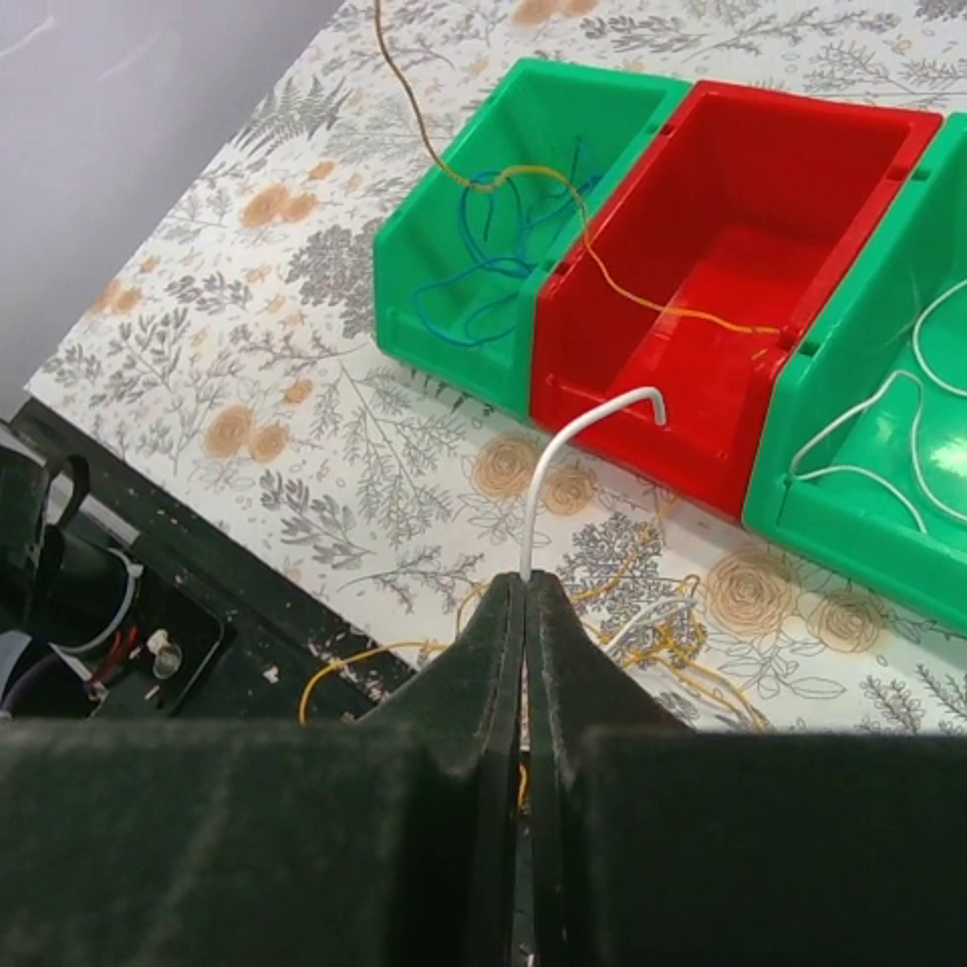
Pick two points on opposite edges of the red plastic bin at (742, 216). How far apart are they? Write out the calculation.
Actual size ≈ 18.2 cm
Opposite edges: (611, 459), (798, 97)
Size in pixels = √((798 − 611)² + (459 − 97)²) = 407 px
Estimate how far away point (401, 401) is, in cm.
47.0
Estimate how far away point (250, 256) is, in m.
0.604
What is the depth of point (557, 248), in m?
0.374
